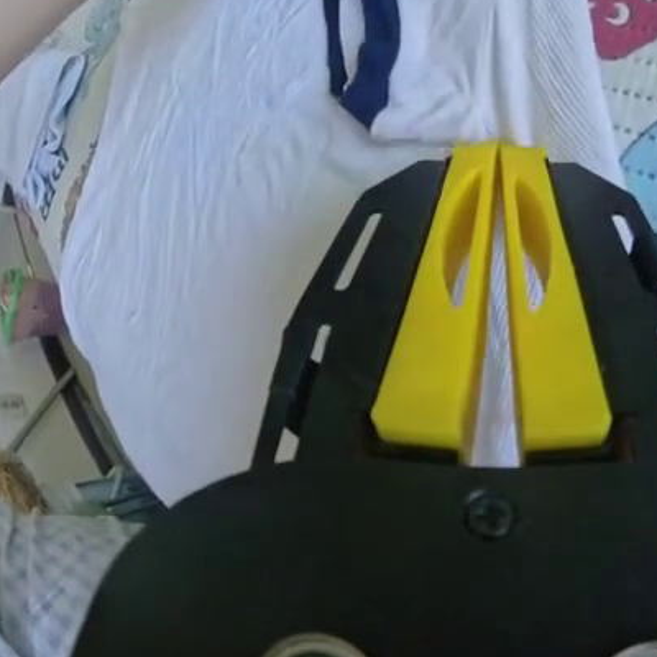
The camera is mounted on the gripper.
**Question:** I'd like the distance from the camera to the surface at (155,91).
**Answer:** around 37.3 centimeters

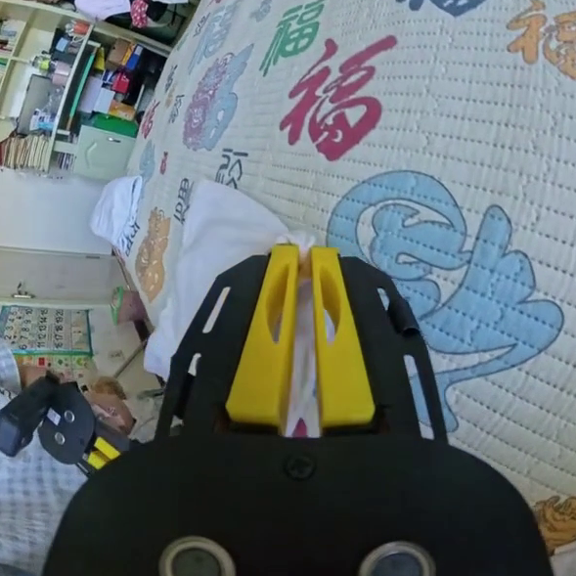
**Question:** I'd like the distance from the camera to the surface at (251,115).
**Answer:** around 28.6 centimeters

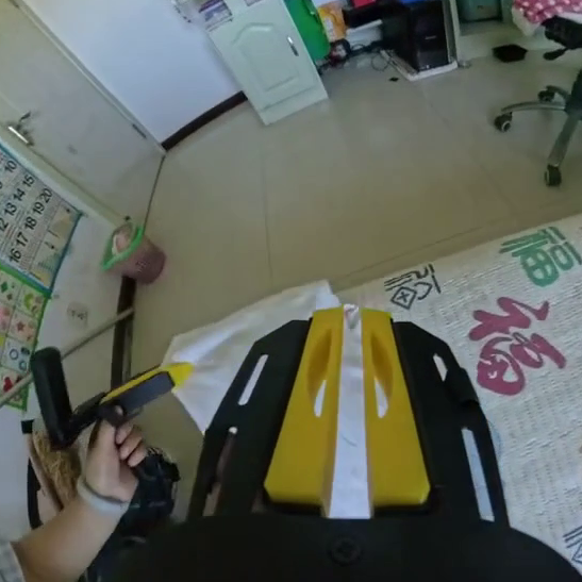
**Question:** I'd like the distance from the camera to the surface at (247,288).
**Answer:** around 125.4 centimeters

